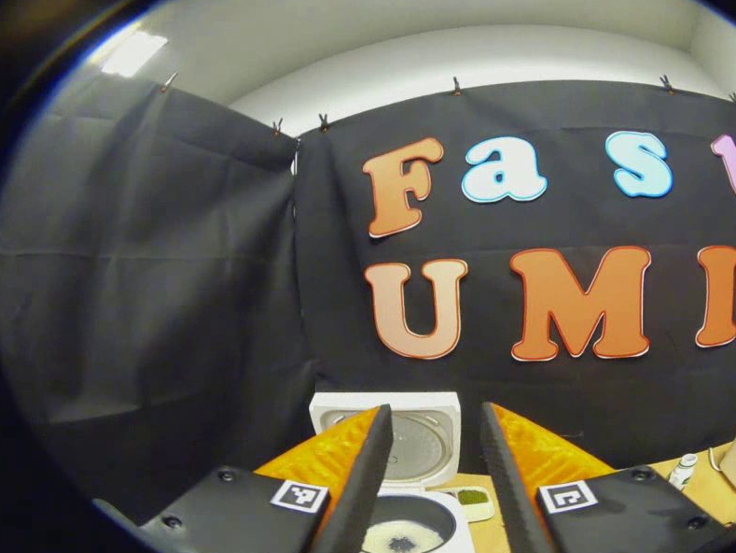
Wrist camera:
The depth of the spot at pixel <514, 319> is 25.8 inches.
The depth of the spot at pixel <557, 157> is 24.6 inches.
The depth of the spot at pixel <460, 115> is 32.3 inches.
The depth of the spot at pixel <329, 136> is 45.6 inches.
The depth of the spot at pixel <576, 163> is 23.3 inches.
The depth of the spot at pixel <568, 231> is 23.4 inches.
